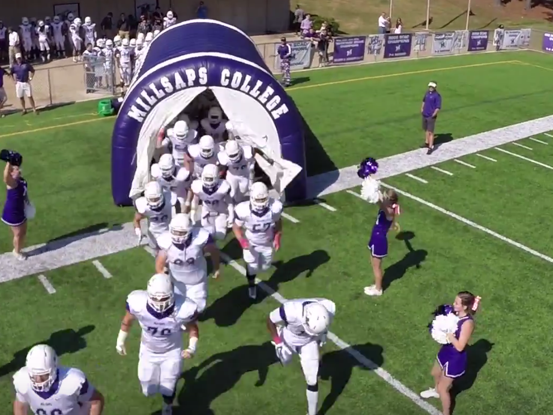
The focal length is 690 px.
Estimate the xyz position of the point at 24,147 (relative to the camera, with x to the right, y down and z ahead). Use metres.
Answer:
(-5.89, -1.41, 15.86)

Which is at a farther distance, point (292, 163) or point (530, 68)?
point (530, 68)

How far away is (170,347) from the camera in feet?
22.4

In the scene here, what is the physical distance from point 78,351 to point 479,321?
547 cm

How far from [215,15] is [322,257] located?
22744 mm

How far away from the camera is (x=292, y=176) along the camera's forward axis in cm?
1249

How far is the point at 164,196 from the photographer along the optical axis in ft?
32.1

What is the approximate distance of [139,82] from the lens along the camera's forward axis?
40.5ft

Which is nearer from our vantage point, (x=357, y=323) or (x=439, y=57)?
(x=357, y=323)

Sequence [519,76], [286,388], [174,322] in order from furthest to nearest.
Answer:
1. [519,76]
2. [286,388]
3. [174,322]

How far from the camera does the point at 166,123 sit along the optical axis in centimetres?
1230

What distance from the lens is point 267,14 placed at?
109 ft

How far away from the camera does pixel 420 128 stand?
18.2 metres

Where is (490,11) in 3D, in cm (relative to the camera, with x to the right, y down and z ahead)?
(1344, -1231, 4430)

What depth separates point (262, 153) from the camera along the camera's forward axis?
12899 mm

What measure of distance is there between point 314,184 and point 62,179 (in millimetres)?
5187

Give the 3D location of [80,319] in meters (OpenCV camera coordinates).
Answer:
(-2.67, 1.53, 9.24)

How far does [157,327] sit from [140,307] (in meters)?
0.25

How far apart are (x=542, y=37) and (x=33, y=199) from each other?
963 inches

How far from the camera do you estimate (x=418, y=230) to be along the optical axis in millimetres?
12346

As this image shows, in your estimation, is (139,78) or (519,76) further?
(519,76)

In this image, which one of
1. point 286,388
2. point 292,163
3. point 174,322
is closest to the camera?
point 174,322

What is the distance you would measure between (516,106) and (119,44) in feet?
40.7
